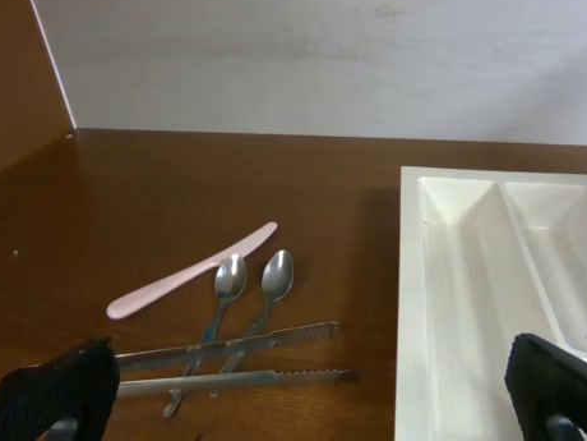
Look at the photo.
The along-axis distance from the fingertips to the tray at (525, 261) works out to 18.7 cm.
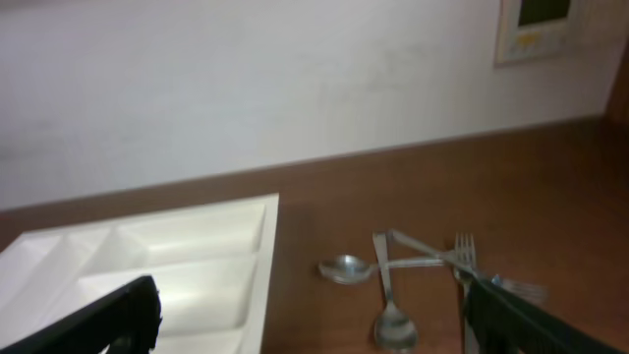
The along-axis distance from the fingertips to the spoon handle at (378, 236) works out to 29.5 cm.
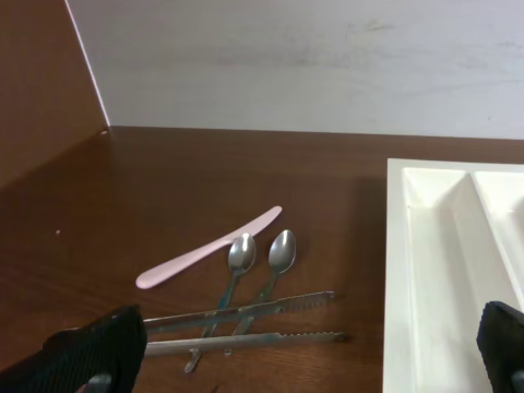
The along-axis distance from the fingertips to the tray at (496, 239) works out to 18.5 cm.
